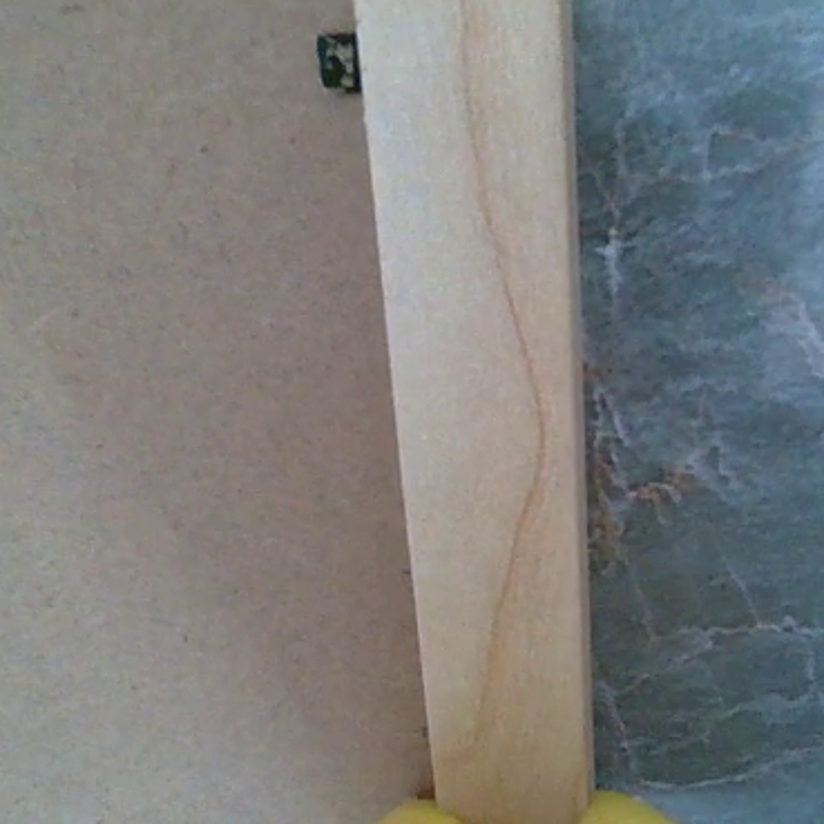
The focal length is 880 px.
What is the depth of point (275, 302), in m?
0.087
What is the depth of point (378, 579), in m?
0.096
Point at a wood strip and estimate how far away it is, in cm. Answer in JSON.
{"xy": [467, 77], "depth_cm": 6.9}
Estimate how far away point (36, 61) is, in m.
0.082
